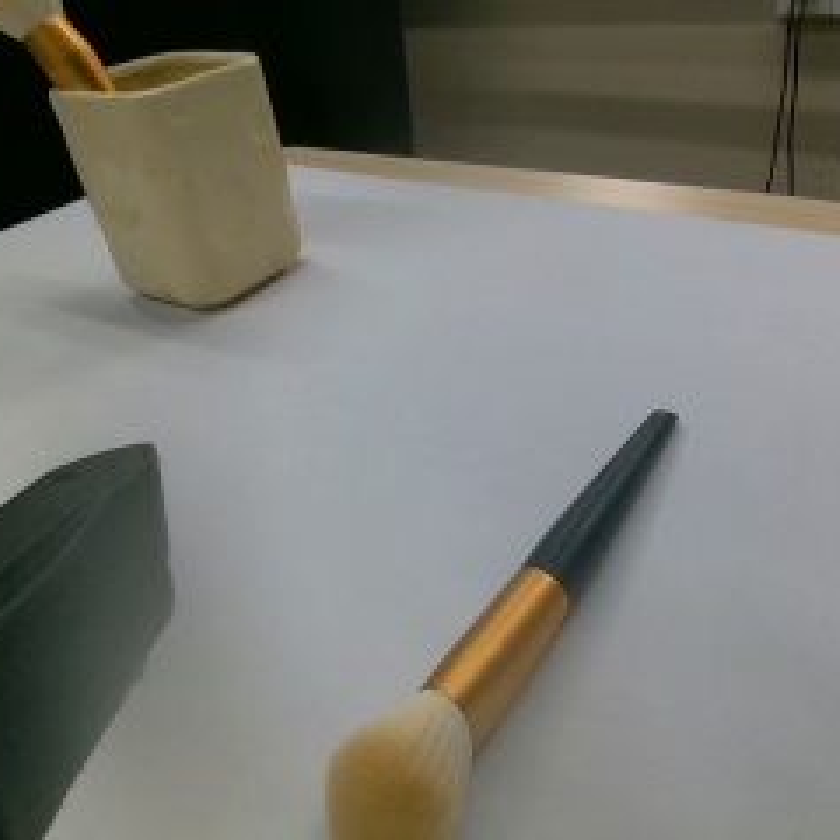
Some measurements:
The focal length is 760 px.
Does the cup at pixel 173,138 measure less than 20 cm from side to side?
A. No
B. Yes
B

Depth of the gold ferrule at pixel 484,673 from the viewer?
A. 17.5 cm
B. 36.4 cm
A

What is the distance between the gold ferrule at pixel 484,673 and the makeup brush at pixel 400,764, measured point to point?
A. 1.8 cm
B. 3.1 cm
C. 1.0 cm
B

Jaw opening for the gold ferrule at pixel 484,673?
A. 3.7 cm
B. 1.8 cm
B

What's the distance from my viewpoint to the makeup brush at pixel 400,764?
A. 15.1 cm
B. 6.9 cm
A

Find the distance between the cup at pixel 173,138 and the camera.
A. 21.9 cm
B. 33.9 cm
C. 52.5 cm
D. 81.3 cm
B

